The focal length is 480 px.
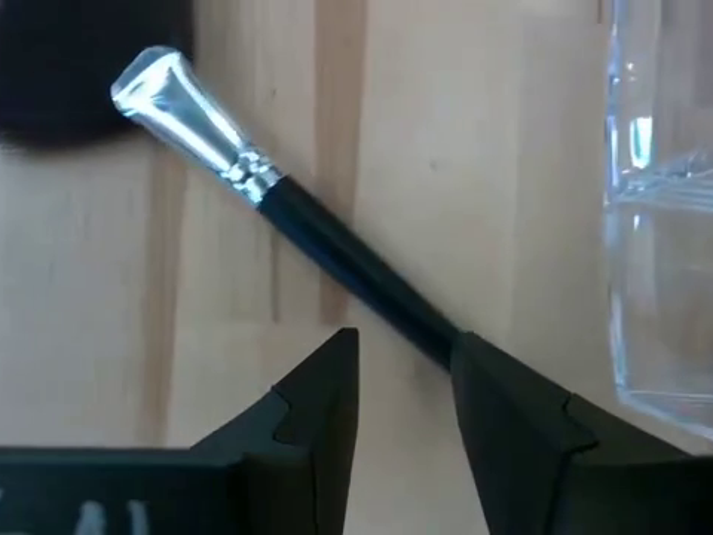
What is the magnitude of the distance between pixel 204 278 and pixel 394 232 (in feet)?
0.17

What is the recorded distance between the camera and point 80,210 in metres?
0.12

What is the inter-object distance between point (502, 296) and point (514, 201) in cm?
2.6

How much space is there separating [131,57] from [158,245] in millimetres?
49

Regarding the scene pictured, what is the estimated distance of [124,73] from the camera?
123 millimetres

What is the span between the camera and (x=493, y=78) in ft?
0.43

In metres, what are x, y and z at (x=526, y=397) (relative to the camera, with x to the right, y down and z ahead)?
(0.026, 0.020, 0.073)

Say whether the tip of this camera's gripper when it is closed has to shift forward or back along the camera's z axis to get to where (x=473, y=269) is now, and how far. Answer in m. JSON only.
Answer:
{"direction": "forward", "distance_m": 0.018}

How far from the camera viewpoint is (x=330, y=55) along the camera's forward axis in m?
0.13

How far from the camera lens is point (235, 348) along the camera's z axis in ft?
0.40

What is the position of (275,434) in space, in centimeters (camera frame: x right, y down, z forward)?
(-1.0, 2.1, 6.0)

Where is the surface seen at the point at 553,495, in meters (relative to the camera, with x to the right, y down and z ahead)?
(0.026, 0.030, 0.062)

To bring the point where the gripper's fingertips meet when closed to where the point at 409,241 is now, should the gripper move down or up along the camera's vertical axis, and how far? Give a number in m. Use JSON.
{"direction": "up", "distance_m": 0.027}

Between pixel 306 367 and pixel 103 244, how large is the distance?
7.2 cm

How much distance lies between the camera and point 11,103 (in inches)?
4.84

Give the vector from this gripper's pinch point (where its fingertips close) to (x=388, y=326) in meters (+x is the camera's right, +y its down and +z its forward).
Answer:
(-0.005, -0.005, 0.016)

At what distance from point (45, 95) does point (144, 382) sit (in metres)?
0.08

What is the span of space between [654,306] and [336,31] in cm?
11.5

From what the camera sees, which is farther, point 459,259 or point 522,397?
point 459,259

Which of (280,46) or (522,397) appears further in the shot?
(280,46)

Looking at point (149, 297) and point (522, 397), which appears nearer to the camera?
point (522, 397)

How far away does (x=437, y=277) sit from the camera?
12.7cm

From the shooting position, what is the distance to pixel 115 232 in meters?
0.12

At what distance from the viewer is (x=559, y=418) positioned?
2.60 inches

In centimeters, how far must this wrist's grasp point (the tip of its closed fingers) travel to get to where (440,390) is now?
2.2
